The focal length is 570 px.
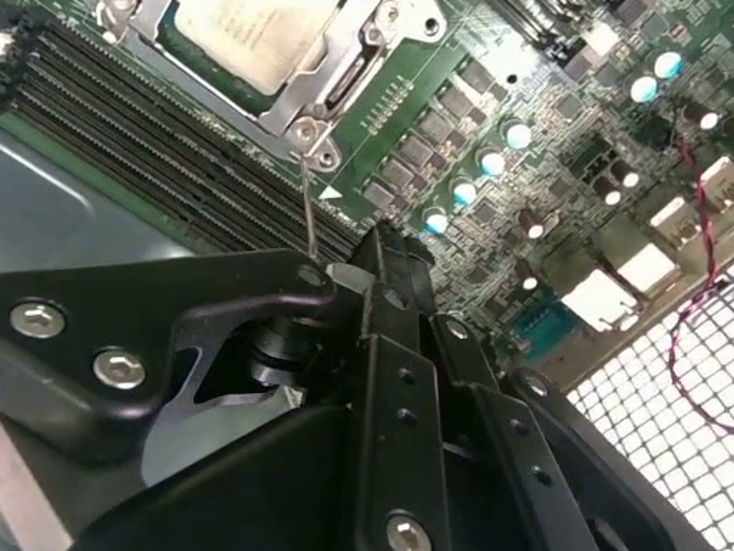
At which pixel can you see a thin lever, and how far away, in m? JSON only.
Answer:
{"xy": [308, 207], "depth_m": 0.209}

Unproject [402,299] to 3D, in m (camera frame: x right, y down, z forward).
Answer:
(0.008, 0.005, 0.123)

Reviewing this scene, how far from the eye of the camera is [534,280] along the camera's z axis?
0.215 metres

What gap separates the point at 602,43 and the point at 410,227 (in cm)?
8.7

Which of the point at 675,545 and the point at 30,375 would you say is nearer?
the point at 30,375

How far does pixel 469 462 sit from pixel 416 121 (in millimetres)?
135

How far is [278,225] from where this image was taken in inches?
8.49

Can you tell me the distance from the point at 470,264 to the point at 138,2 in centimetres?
14.6

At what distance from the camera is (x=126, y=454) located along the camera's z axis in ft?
0.223

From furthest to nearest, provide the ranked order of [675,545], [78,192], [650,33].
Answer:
[78,192] → [650,33] → [675,545]

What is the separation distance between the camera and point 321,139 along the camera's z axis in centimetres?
19.6

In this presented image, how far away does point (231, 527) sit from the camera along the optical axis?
6.1 cm

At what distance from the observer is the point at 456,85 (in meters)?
0.190

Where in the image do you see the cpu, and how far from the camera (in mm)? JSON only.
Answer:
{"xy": [247, 13], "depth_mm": 174}

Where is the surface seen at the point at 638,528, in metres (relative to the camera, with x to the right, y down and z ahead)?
(0.043, 0.040, 0.090)

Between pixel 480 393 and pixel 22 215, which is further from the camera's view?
pixel 22 215

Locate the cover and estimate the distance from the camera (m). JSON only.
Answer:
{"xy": [169, 7], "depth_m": 0.175}

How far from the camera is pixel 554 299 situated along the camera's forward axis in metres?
0.229

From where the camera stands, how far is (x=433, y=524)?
65mm
